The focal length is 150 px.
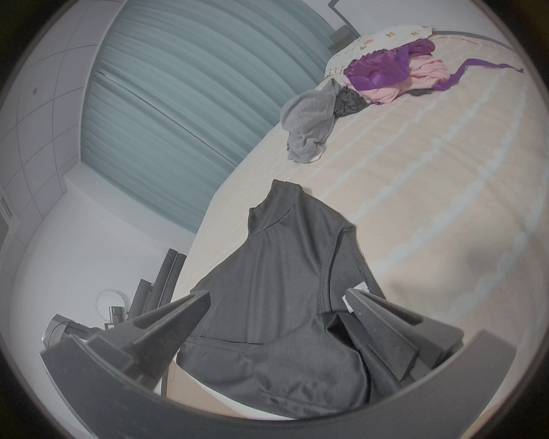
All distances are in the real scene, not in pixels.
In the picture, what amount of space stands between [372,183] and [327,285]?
154 mm

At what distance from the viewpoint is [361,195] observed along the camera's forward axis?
194 mm

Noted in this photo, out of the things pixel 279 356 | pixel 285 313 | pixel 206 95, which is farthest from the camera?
pixel 206 95

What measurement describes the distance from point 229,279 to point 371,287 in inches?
12.31

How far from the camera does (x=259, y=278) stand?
0.262m

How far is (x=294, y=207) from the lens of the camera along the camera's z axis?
0.870 feet

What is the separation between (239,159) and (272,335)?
1722 mm

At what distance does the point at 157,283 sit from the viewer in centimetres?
166.6

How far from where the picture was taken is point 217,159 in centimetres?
161.1

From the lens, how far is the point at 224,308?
0.969ft

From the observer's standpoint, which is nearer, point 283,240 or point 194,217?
point 283,240

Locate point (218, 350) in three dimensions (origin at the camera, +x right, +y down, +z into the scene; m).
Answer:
(-0.114, 0.267, 0.228)

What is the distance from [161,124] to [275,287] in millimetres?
1998

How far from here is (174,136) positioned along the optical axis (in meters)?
1.356

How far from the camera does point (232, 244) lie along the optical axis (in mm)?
450

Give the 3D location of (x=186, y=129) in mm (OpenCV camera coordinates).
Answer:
(-962, -979, 1325)

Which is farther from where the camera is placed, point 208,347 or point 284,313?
point 208,347

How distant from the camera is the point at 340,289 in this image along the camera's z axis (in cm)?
15.1

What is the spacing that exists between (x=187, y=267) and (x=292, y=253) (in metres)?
0.846

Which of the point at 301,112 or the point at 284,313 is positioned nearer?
the point at 284,313

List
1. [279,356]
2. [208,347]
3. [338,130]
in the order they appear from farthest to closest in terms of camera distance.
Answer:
[338,130]
[208,347]
[279,356]

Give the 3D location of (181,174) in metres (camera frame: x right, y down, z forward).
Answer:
(-1.220, -0.587, 1.720)

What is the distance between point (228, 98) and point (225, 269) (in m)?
1.542
